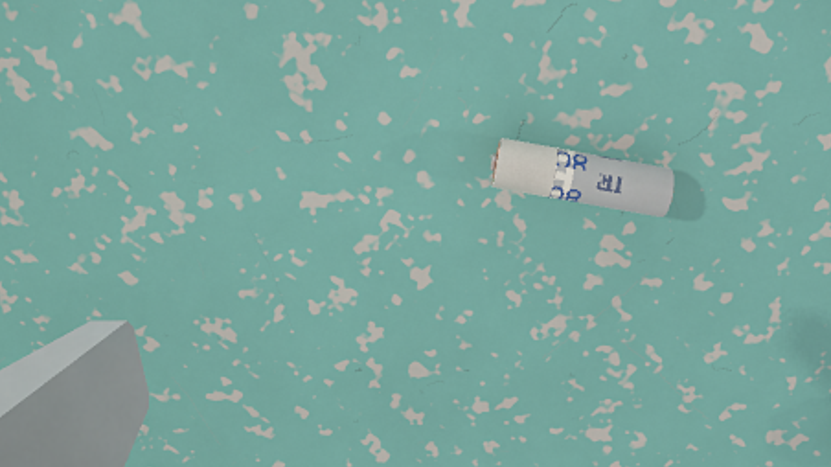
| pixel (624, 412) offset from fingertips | Right 4.2 cm; down 12.6 cm; forward 12.8 cm |
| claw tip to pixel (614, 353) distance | 16.9 cm |
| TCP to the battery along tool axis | 11.7 cm |
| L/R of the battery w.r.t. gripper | Right |
